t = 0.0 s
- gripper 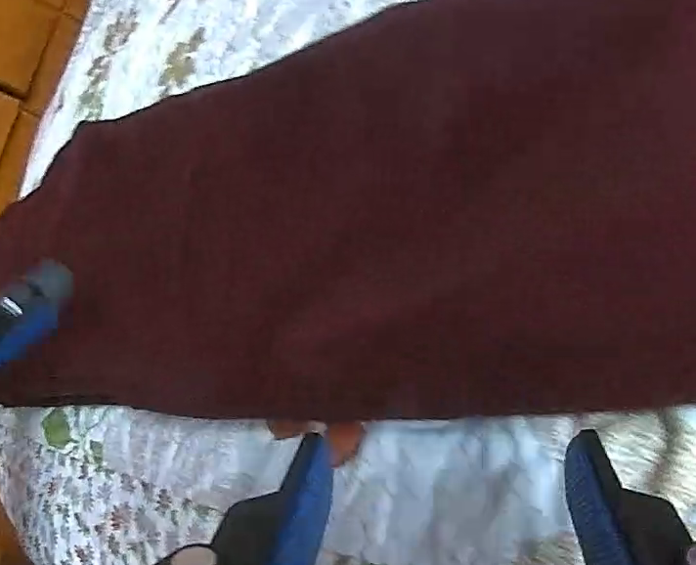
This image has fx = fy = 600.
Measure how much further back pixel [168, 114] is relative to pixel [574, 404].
0.204 meters
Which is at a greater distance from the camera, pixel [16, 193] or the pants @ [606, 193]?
Pixel [16, 193]
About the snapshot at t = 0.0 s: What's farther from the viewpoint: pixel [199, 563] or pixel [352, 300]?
Pixel [352, 300]
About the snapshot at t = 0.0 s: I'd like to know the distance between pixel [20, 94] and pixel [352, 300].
1.863 meters
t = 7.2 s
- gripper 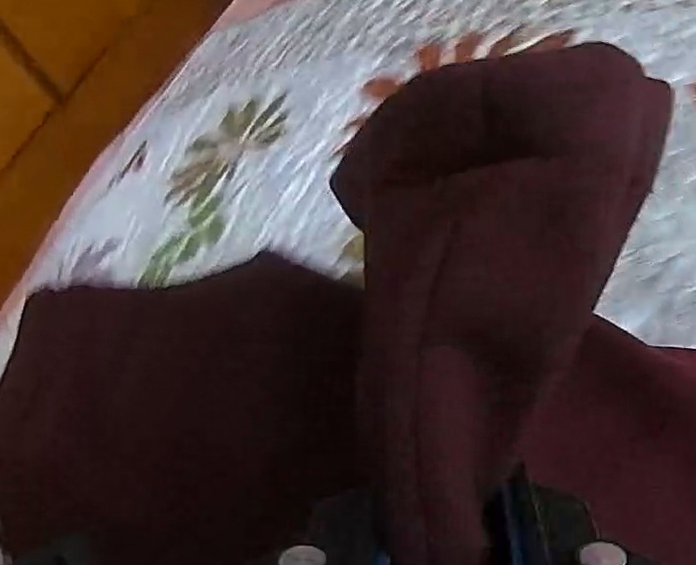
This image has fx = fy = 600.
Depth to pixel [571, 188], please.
0.108 meters
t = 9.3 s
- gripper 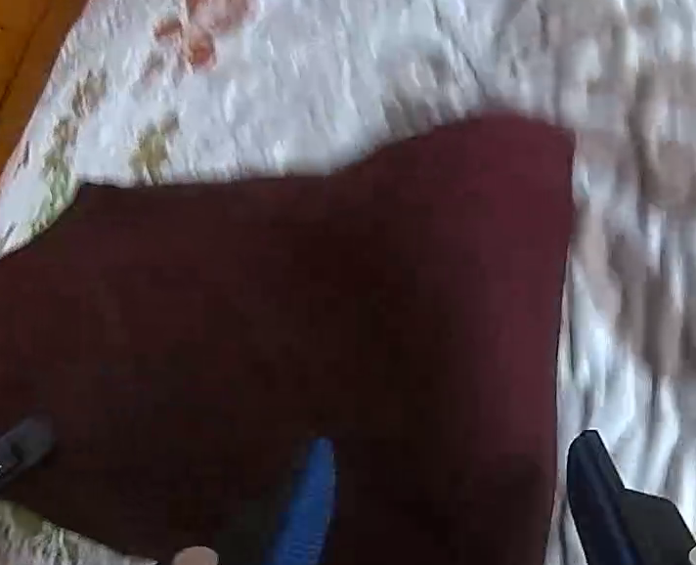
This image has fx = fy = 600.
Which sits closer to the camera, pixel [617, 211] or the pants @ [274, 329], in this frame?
Pixel [617, 211]
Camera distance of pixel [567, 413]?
0.163 meters
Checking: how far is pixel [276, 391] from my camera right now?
0.208 meters
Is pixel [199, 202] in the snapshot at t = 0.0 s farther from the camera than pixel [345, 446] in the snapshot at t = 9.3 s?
Yep
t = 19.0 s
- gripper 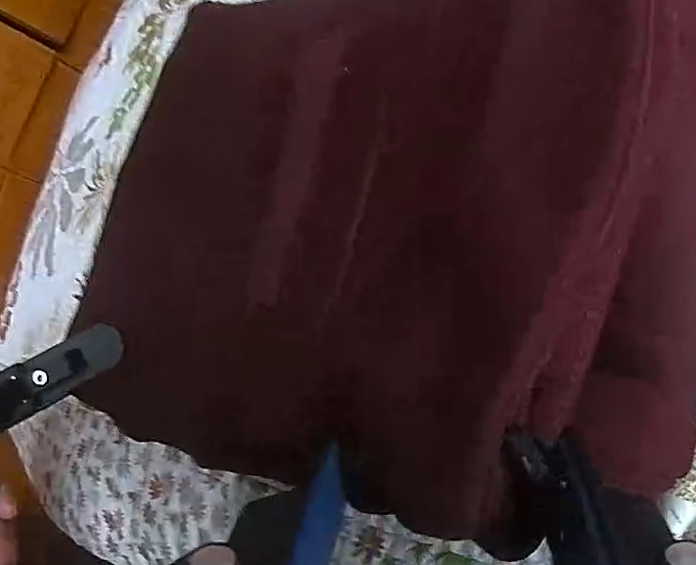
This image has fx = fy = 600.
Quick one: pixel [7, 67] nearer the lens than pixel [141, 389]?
Nope
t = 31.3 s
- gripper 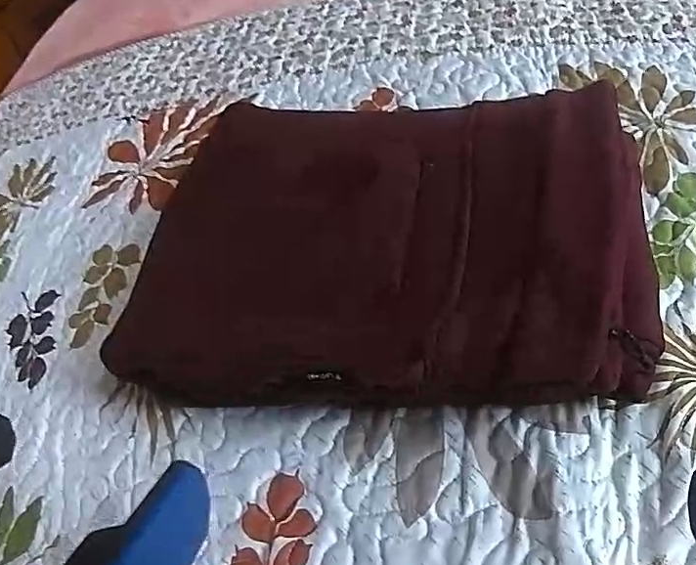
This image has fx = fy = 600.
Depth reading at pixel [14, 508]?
0.347 meters
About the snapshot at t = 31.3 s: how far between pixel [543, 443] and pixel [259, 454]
0.152 meters
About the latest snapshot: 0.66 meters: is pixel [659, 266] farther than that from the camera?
Nope
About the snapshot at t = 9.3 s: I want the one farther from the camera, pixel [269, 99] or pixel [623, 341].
Pixel [269, 99]
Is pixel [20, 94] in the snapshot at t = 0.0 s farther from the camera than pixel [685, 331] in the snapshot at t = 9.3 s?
Yep
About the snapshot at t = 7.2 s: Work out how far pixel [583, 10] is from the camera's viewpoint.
0.365 meters
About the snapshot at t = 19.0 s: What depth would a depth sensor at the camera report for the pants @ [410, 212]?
0.155 meters
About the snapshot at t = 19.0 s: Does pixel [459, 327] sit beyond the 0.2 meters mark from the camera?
Nope
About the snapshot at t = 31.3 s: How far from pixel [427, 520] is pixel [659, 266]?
0.188 meters
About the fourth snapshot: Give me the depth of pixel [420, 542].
0.175 meters
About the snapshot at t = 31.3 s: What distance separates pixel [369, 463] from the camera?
0.297 meters
